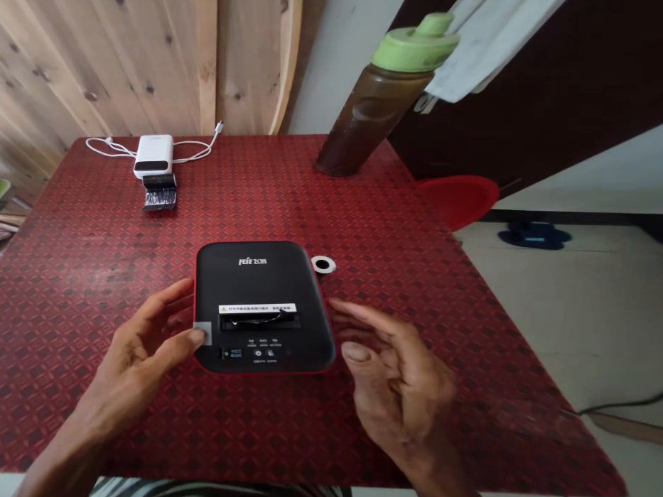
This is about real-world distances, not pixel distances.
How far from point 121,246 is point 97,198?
0.16 metres

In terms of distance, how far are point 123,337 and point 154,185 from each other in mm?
348

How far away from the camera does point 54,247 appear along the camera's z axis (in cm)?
21.3

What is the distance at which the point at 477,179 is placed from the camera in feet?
4.31

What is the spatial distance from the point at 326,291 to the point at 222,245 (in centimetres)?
18.7

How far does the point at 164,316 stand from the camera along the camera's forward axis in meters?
0.20

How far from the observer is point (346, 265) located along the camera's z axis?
0.40 metres

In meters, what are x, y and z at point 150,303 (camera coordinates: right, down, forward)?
(-0.156, 0.070, 0.168)

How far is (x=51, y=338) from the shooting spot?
0.546 feet

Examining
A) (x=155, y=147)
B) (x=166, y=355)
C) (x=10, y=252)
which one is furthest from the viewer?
(x=155, y=147)

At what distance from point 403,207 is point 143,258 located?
467 mm

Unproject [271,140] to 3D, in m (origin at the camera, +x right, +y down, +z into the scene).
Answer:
(-0.121, -0.325, 0.517)

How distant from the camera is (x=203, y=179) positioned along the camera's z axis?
1.292 ft

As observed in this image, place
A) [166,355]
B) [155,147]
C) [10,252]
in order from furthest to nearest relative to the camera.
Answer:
[155,147] > [10,252] > [166,355]

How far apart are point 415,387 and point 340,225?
297 mm

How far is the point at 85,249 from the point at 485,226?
6.783 ft

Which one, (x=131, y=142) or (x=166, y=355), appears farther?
(x=131, y=142)

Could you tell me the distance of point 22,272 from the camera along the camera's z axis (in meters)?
0.18

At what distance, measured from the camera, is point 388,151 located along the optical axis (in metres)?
0.61

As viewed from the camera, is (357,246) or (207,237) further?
(357,246)

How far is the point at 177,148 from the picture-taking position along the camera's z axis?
1.370 feet

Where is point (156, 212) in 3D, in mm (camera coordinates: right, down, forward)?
(-281, -86, 316)

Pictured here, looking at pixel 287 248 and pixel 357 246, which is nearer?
pixel 287 248
